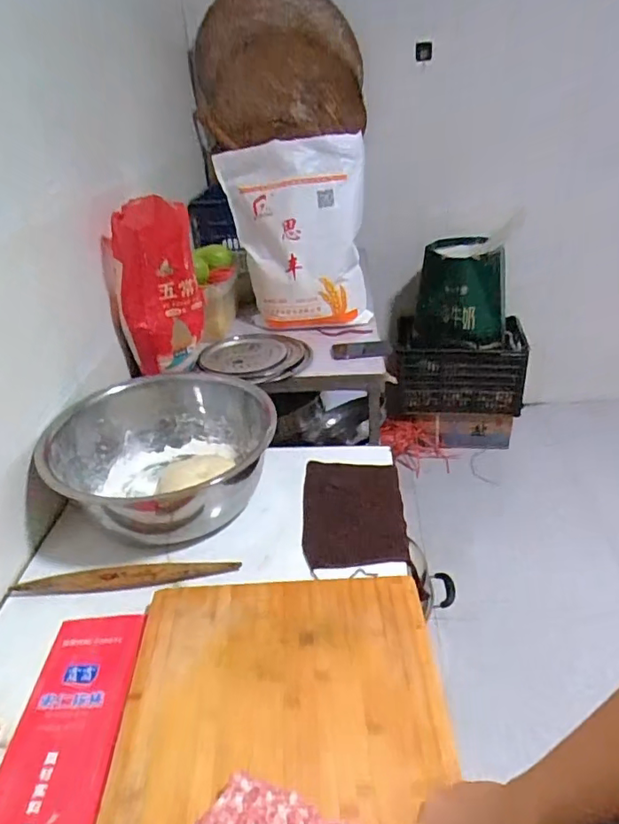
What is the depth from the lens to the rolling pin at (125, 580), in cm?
83.4
